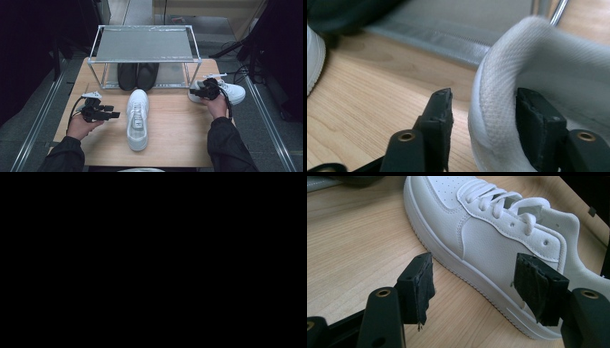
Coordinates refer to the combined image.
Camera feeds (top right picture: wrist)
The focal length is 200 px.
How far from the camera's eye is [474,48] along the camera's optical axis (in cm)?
20.0

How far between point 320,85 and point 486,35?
7.93 inches

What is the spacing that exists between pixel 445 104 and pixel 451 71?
0.364 feet

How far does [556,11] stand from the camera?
0.653 feet

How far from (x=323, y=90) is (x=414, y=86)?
0.117 m

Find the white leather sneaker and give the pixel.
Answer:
[566,90]

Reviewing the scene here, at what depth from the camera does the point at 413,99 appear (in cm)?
19.4

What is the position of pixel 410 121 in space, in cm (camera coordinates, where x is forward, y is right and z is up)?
(18.3, -4.4, -3.3)

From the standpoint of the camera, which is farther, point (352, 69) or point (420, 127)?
point (352, 69)

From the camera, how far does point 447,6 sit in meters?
0.241

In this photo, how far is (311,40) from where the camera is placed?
0.231m

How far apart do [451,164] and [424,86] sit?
0.266 ft

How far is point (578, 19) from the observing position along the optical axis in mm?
191

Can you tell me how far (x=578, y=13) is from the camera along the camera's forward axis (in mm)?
194

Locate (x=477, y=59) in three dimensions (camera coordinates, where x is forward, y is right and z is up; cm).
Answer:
(19.2, 1.9, 2.6)

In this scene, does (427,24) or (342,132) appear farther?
(427,24)

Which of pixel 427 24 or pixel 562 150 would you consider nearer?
pixel 562 150

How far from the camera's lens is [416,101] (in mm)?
192
